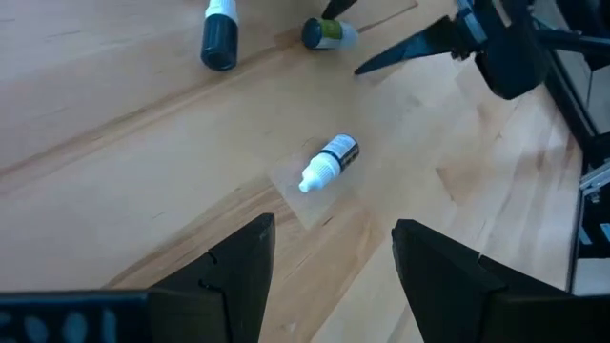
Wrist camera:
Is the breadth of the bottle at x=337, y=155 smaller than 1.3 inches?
Yes.
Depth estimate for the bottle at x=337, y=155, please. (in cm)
About 19.0 centimetres.
